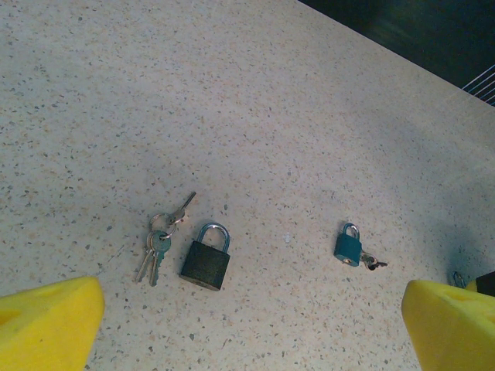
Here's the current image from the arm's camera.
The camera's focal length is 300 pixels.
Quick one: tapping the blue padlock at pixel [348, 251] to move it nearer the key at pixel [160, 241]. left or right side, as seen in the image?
right
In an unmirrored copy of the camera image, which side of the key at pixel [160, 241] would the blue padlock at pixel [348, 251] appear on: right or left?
right
